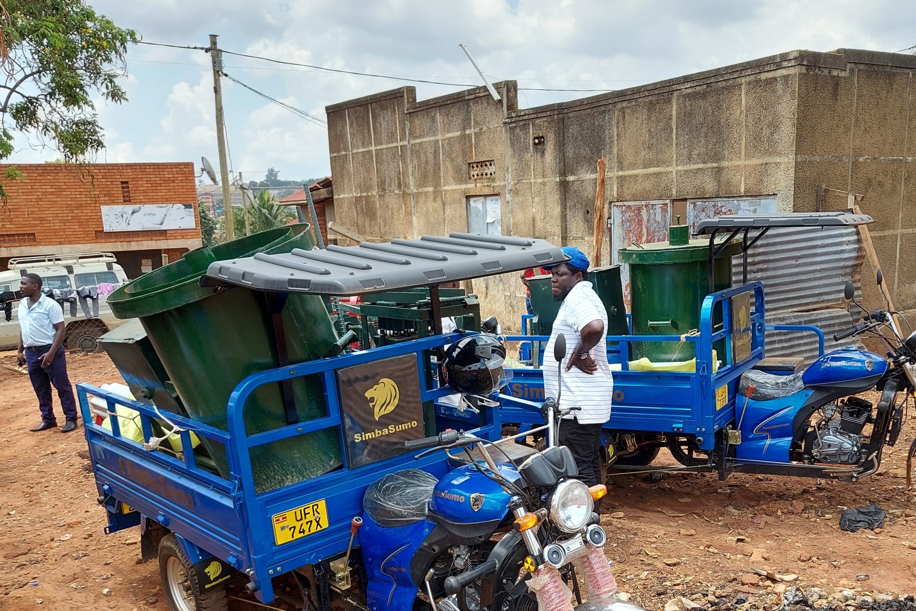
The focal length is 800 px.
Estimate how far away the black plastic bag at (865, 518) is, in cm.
582.8
